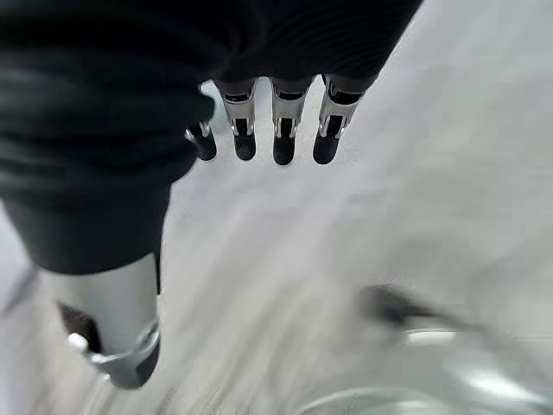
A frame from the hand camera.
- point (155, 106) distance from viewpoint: 2 inches
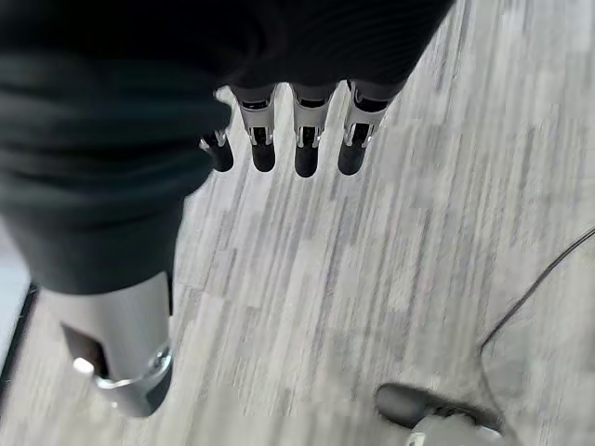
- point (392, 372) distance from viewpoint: 22 inches
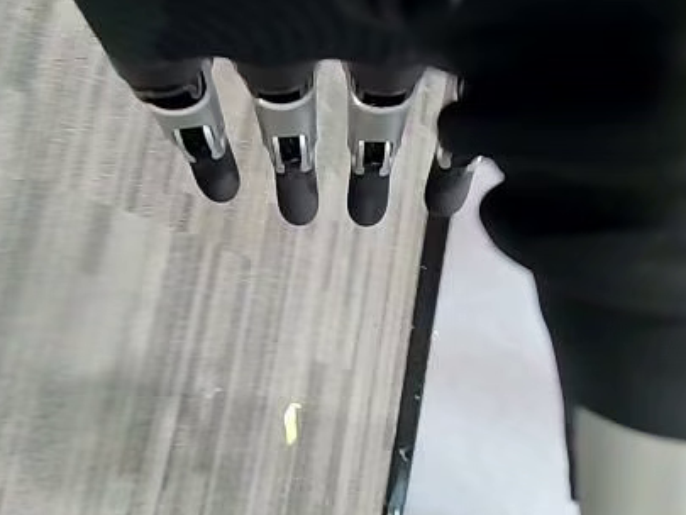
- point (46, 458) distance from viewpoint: 22 inches
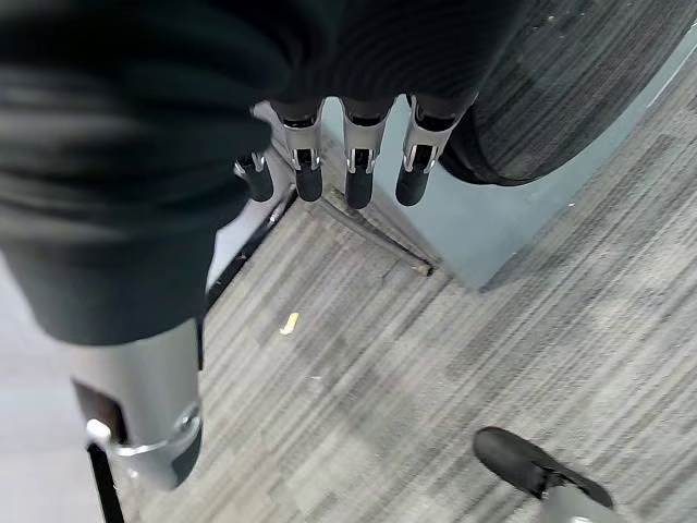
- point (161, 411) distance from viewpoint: 3 inches
